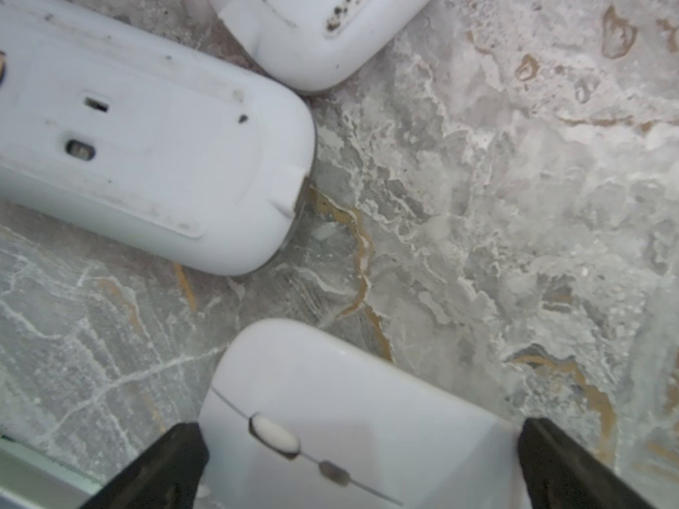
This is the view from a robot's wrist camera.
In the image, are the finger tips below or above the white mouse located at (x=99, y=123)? below
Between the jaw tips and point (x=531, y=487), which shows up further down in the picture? point (x=531, y=487)
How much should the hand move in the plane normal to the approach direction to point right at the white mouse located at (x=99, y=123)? 6.7 cm to the left, 7.4 cm up
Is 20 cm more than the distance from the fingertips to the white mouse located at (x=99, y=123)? yes
